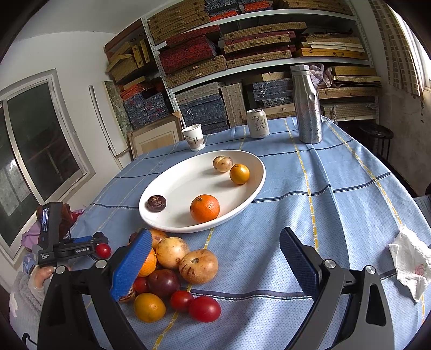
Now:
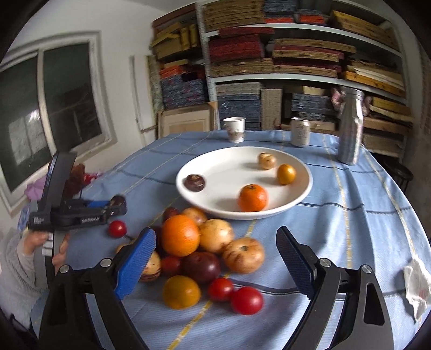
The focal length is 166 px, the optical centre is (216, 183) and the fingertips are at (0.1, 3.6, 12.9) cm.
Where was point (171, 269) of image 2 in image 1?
[141, 288]
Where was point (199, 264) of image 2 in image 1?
[158, 281]
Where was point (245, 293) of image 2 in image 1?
[201, 303]
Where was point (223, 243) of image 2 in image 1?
[177, 258]
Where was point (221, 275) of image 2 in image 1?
[182, 287]
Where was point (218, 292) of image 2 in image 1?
[178, 304]
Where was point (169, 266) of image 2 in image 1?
[138, 286]
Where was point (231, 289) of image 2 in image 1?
[189, 299]
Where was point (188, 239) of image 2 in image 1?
[148, 260]
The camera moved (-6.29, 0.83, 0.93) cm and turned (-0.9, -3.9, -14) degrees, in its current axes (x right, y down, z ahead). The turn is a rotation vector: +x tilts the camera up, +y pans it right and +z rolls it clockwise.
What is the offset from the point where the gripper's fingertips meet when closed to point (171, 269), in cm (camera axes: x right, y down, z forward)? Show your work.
Same point in image 1: (141, 288)
Lens distortion: too large to triangulate
Depth: about 16.1 cm
Right of the camera: about -4.9 cm
Down from the camera: about 9.5 cm
Offset = (right, down, depth) - fingertips = (-4.9, 9.5, 16.1) - (0.1, 3.6, 12.9) = (-5.0, 5.9, 3.2) cm
Between the fingers? no
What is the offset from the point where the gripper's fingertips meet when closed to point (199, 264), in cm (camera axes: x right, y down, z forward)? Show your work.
Same point in image 1: (158, 281)
Lens distortion: too large to triangulate
Depth: about 15.5 cm
Right of the camera: about -1.8 cm
Down from the camera: about 8.3 cm
Offset = (right, down, depth) - fingertips = (-1.8, 8.3, 15.5) - (0.1, 3.6, 12.9) = (-1.9, 4.7, 2.6) cm
Between the fingers? no
